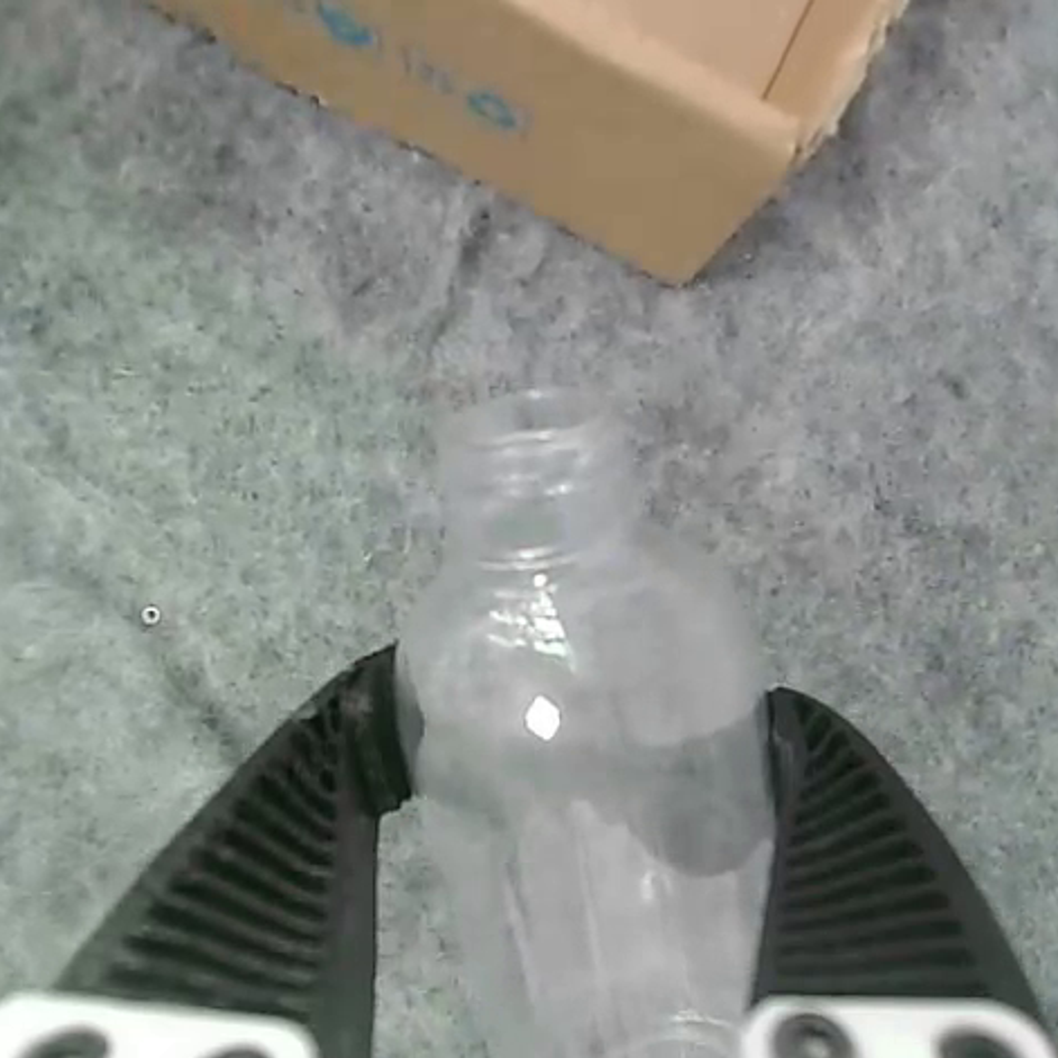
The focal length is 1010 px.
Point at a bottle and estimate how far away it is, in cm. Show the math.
Position in the image: (578, 672)
Edges: (408, 748), (762, 725)
Apparent span = √((762 − 408)² + (748 − 725)²) = 355 px
Physical span ≈ 4.6 cm
Depth = focal length × physical span / apparent span = 1010 × 4.6 / 355 = 13.1 cm
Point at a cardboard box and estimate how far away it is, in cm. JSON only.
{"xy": [643, 122], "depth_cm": 13.3}
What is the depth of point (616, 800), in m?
0.129
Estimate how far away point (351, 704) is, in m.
0.124
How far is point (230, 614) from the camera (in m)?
0.163
